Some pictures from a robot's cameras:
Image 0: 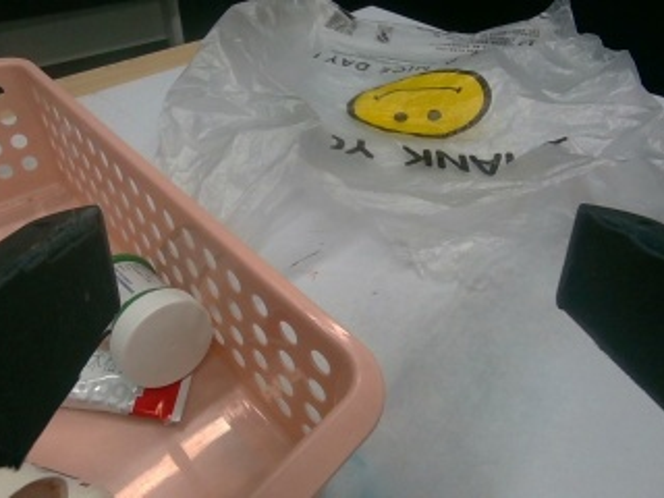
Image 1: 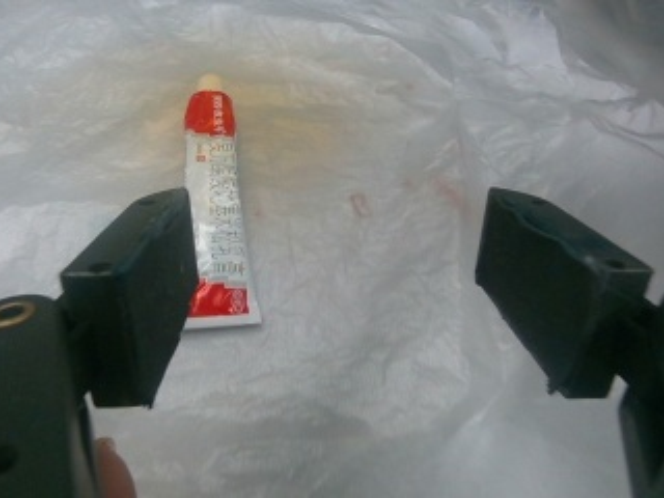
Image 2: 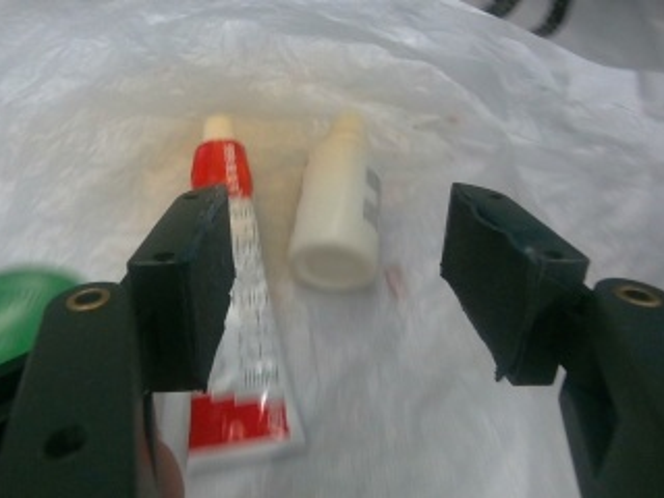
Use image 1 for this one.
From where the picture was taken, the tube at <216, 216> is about 18.1 cm away.
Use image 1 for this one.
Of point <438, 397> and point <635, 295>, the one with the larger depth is point <438, 397>.
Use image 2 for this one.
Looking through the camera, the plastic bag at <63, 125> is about 19.9 cm away.
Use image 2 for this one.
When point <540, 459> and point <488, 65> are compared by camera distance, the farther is point <488, 65>.
